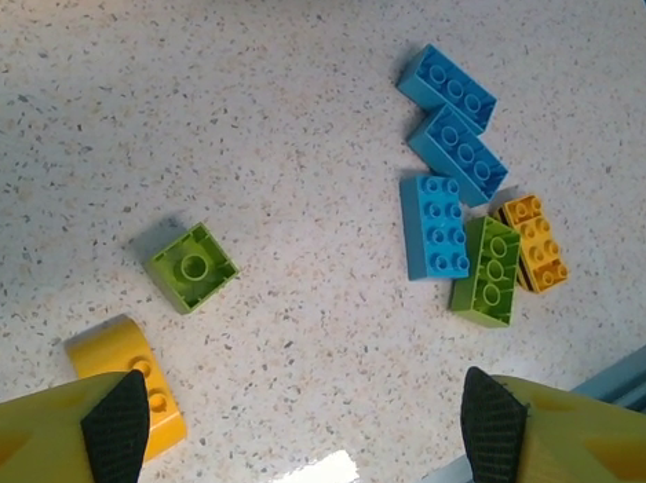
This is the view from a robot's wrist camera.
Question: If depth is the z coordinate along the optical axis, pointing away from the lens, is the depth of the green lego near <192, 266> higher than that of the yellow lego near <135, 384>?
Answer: Yes

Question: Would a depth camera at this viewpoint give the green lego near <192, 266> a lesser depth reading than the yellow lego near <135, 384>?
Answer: No

